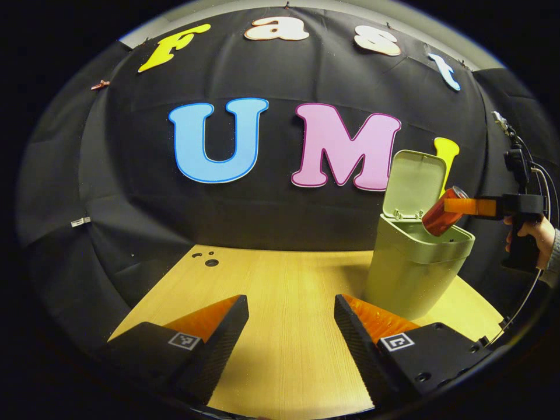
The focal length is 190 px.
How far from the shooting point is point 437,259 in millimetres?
250

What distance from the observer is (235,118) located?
18.66 inches

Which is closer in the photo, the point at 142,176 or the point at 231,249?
the point at 142,176

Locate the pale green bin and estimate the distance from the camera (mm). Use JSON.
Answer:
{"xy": [410, 271], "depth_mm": 280}

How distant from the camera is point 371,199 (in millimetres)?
593

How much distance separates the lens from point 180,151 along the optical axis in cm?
49.2

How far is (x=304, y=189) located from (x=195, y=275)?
0.486m

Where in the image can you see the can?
[441,213]

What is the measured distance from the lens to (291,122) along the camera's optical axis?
493 mm

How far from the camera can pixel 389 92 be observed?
442 mm

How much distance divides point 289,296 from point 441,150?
0.802 meters

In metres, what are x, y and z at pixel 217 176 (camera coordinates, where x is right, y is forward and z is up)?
(-0.189, 0.537, 0.116)

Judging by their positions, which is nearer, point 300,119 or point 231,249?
point 300,119

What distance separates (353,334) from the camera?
86 millimetres

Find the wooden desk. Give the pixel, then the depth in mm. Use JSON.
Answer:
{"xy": [276, 280], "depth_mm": 556}

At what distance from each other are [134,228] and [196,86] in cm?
62.7

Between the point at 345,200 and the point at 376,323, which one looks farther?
the point at 345,200

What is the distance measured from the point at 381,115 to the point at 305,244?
0.597 meters

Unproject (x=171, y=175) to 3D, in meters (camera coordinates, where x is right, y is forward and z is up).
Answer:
(-0.354, 0.529, 0.131)

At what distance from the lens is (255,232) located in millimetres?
666
